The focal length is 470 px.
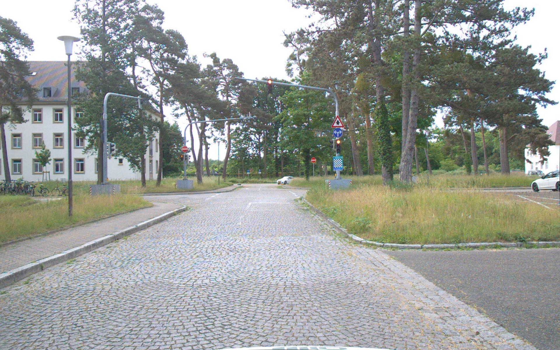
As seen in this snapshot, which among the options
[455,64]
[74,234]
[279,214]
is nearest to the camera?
[74,234]

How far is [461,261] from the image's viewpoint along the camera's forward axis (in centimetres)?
811

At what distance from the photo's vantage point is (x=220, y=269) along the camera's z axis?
300 inches

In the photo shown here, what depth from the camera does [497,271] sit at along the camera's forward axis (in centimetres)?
721

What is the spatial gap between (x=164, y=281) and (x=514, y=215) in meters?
7.50

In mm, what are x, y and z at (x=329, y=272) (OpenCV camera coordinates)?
(696, 1473, 7259)

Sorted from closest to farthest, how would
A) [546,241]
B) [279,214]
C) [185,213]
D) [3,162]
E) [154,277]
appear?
[154,277], [546,241], [279,214], [185,213], [3,162]

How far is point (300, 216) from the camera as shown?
17566mm

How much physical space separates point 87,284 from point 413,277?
488 centimetres

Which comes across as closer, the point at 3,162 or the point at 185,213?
the point at 185,213

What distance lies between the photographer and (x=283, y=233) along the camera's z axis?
496 inches

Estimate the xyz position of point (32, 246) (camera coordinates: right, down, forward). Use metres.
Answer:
(-5.46, 1.54, 10.20)

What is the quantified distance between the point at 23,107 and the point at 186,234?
2621 inches

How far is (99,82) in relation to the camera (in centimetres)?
4208

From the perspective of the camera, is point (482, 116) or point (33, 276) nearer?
point (33, 276)

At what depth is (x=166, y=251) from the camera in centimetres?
978

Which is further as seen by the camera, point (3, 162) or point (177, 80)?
point (3, 162)

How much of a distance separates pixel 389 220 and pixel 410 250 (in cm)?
195

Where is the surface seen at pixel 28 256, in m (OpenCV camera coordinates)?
(-4.92, 1.54, 9.05)

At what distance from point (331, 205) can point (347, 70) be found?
1293 cm

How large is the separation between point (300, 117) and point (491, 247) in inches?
2000

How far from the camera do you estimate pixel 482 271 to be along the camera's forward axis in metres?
7.27

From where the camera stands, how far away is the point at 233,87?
70.3 meters
